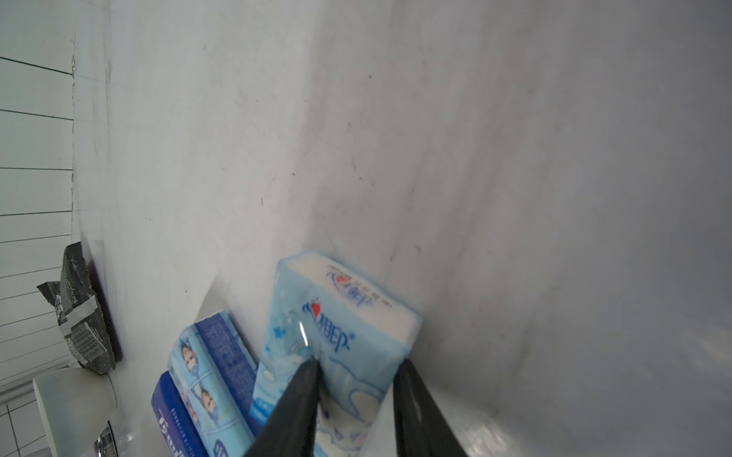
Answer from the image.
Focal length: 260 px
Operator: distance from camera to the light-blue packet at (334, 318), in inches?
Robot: 3.2 in
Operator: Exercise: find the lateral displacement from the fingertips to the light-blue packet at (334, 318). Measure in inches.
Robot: 0.3 in to the left
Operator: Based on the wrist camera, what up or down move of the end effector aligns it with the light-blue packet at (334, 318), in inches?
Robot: 1.1 in up
